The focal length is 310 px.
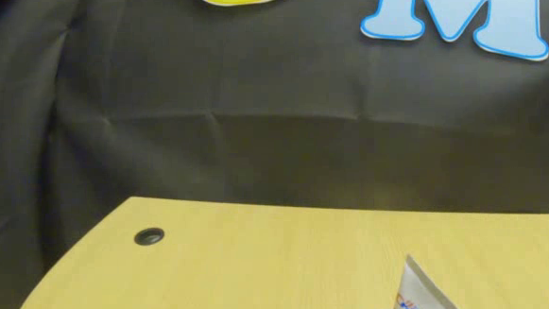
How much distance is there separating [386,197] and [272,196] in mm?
226

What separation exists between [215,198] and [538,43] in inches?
29.11

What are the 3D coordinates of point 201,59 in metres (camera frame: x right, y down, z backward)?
(-0.156, -0.209, -0.559)

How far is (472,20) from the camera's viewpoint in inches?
16.40

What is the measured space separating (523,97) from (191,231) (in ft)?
2.181

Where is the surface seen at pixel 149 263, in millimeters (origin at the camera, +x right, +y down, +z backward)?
(-192, 157, -385)

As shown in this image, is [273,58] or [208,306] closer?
[208,306]

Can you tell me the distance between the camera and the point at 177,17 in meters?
0.545

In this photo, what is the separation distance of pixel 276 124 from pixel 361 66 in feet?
0.624

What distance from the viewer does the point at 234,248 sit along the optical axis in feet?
1.380

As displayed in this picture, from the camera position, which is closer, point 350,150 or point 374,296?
point 374,296

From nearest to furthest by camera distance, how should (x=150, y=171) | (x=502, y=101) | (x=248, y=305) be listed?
(x=248, y=305)
(x=502, y=101)
(x=150, y=171)

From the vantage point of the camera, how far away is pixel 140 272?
36.3 cm

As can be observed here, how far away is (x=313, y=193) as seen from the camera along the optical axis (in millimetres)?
577

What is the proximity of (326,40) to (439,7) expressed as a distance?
214 millimetres

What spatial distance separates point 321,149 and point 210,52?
30.8cm

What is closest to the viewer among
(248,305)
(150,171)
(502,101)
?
(248,305)

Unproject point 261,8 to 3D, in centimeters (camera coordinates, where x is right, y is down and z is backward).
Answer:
(-5.2, -30.6, -51.2)

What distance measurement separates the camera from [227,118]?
0.578m

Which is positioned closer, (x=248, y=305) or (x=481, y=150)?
(x=248, y=305)

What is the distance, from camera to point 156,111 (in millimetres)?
606

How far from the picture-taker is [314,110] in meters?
0.538

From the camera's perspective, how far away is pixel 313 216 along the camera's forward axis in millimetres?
523
